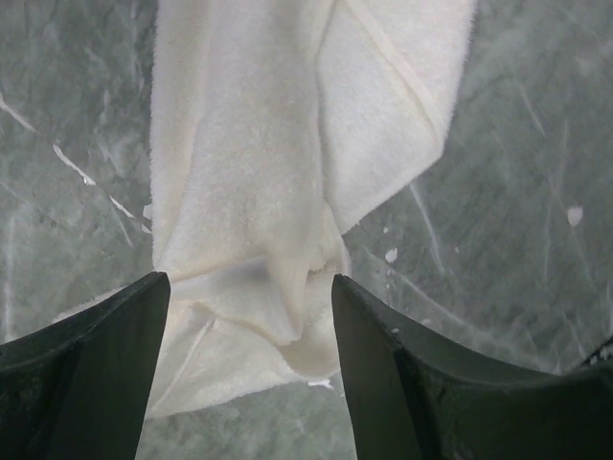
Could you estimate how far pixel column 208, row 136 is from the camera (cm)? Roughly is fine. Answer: 19
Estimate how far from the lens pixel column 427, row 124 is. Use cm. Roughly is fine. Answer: 23
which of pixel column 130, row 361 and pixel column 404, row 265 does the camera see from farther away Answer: pixel column 404, row 265
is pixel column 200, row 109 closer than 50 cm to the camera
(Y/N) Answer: Y
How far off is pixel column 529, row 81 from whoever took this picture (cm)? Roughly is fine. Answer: 24
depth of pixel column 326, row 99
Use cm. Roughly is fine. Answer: 23
